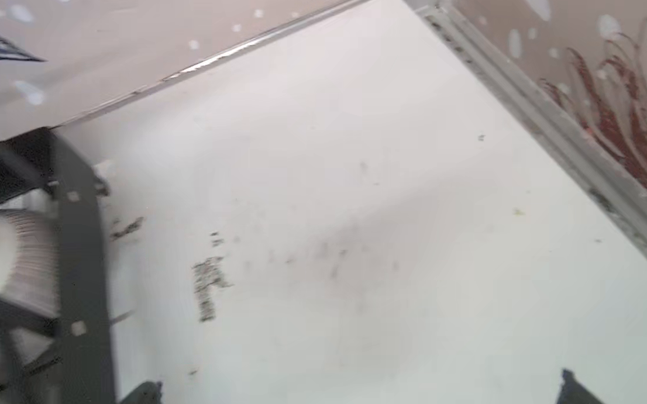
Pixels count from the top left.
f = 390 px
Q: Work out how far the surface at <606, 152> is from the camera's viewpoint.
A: 0.336 meters
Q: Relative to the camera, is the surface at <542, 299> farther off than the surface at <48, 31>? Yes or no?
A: no
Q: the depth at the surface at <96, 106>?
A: 0.452 meters
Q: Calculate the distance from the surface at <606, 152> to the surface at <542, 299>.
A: 0.174 meters
